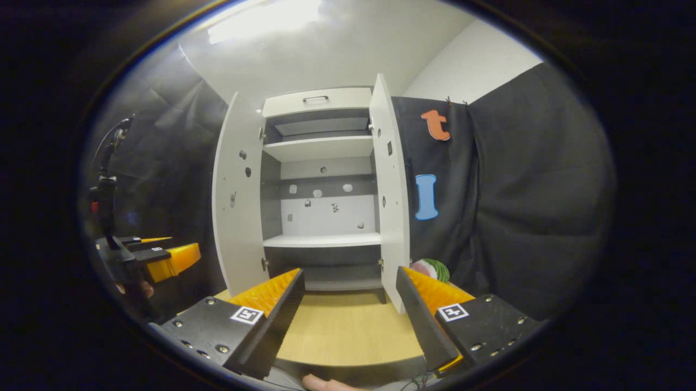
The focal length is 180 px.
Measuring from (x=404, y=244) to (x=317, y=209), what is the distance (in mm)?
625

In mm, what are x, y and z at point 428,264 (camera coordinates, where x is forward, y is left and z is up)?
(770, -399, -371)

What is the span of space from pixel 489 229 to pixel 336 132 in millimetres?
1153

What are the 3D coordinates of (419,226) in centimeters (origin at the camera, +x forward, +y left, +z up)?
(101.4, -43.4, -19.0)

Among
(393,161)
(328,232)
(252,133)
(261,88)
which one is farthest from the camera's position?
(261,88)

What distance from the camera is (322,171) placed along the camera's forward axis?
0.930 m

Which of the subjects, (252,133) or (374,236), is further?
(374,236)

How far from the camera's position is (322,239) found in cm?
70.9

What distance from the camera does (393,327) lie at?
41.7cm

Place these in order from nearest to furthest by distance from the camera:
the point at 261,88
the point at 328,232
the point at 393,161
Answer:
the point at 393,161, the point at 328,232, the point at 261,88

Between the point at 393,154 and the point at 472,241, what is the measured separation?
103.2 centimetres

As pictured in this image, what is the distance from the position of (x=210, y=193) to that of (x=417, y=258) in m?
1.468

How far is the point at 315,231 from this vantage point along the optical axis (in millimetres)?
916

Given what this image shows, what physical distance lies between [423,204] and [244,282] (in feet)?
3.304

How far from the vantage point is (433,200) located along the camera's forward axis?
99.3cm

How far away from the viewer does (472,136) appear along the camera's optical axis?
0.926 m

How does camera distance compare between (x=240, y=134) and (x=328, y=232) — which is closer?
(x=240, y=134)

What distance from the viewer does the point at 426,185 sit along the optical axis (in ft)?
3.247

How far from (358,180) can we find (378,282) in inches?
23.02

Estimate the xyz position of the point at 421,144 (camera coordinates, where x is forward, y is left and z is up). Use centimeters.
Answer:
(99.5, -45.9, 40.1)

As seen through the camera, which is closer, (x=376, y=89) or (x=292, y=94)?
(x=376, y=89)

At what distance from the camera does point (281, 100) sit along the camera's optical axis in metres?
0.646

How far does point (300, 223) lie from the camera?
911 mm
